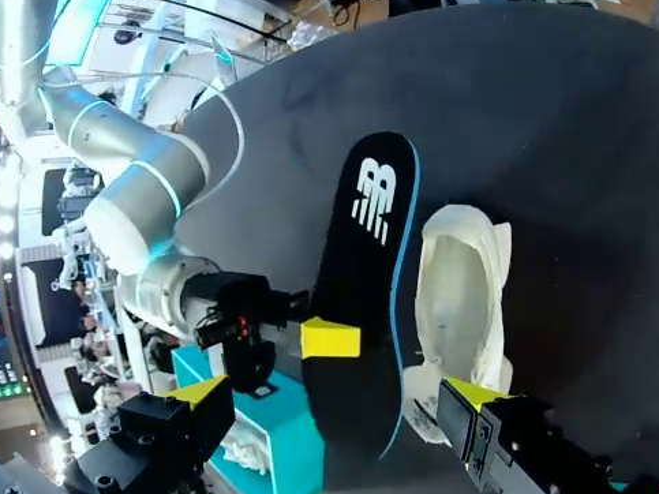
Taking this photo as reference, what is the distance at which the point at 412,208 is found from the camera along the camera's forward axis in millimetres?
176

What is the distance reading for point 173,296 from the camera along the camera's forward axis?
0.886 feet

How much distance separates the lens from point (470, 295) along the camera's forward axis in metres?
0.285

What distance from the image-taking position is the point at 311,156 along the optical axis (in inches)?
18.11

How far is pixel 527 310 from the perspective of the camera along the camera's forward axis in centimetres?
26.7

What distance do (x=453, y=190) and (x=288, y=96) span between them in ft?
1.166

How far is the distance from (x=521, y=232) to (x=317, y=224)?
30.0 cm

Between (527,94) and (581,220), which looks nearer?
(581,220)

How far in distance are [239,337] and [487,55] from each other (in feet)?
1.412

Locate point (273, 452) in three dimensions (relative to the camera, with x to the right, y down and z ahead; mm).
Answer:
(-90, 315, 358)

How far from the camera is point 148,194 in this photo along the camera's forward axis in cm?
28.6

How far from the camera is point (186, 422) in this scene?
66 millimetres

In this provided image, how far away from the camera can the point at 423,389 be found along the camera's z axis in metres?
0.220

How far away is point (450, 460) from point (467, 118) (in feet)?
1.567

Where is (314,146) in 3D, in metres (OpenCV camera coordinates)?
(-0.025, -0.165, 0.456)

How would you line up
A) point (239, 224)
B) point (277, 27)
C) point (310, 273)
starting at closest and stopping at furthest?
point (310, 273) < point (239, 224) < point (277, 27)

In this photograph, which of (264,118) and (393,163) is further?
(264,118)

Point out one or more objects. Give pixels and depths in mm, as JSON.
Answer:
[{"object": "shoe", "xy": [456, 294], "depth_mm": 299}, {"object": "insole", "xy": [360, 294], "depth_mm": 189}]
